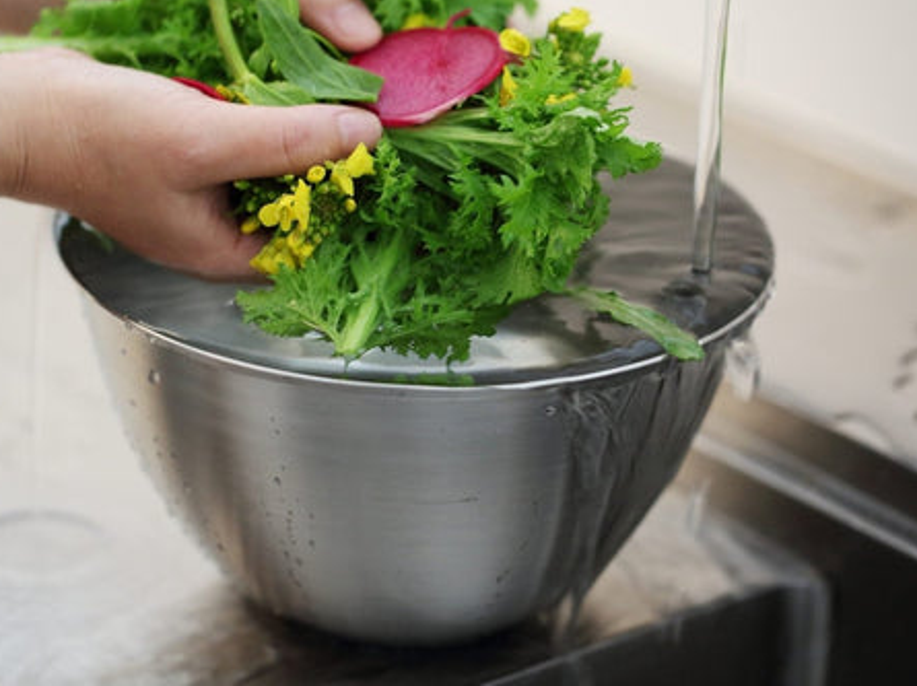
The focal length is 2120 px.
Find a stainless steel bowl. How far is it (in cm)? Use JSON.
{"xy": [413, 450], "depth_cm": 64.1}
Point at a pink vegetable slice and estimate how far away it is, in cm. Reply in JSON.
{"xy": [431, 71], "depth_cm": 69.6}
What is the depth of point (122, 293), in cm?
68.1
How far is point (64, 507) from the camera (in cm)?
84.1
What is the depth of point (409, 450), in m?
0.641
